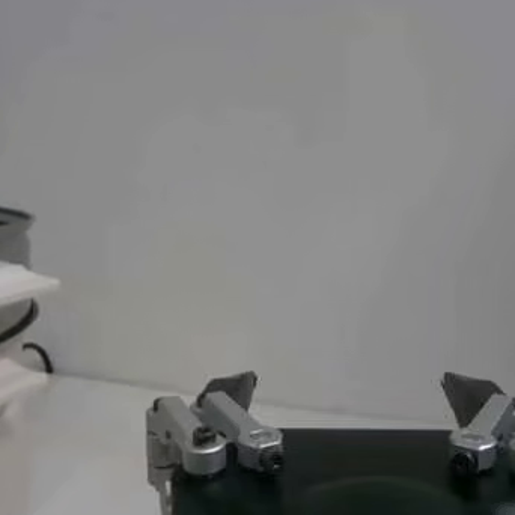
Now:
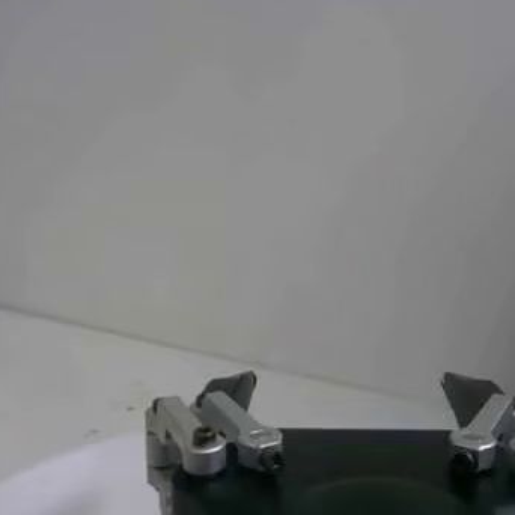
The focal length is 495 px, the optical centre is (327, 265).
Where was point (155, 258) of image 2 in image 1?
[228, 318]
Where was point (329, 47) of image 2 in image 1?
[373, 99]
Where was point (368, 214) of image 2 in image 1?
[429, 255]
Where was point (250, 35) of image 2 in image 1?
[296, 97]
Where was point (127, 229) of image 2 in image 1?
[198, 293]
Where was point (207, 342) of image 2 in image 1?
[284, 393]
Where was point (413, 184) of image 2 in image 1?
[471, 220]
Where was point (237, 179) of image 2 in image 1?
[297, 235]
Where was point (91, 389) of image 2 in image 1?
hidden
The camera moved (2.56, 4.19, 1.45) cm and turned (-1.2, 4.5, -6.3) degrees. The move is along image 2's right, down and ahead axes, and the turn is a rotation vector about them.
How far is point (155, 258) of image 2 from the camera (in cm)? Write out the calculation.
In image 1: (228, 318)
Lens distortion: small
Without the rotation = (228, 318) rotated by (1.2, -4.5, 6.3) degrees = (182, 295)
Parallax in y = 295 − 258 = 37 px
Pixels from centre = 295 − 265 = 30 px
Depth = (focal length × move down − pixels from centre × move ahead) ÷ parallax = (495 × 4.19 − 30 × 1.45) ÷ 37 = (2074.05 − 43.5) ÷ 37 = 2030.55 ÷ 37 = 54.9 cm
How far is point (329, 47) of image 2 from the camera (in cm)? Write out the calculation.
In image 1: (373, 99)
Lens distortion: small
Without the rotation = (373, 99) rotated by (1.2, -4.5, 6.3) degrees = (353, 92)
Parallax in y = 92 − 47 = 45 px
Pixels from centre = 92 − 265 = -173 px
Depth = (focal length × move down − pixels from centre × move ahead) ÷ parallax = (495 × 4.19 − (-173) × 1.45) ÷ 45 = (2074.05 − (-250.85)) ÷ 45 = 2324.9 ÷ 45 = 51.7 cm
